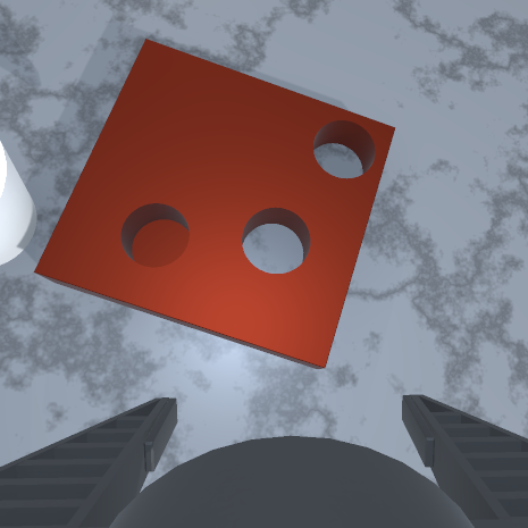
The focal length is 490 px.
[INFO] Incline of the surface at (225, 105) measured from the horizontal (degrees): 0
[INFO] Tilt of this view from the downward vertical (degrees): 13
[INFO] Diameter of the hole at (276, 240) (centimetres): 4.3
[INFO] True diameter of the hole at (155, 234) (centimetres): 4.1
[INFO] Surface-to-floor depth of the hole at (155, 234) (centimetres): 3.3
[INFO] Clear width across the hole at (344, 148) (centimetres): 4.2
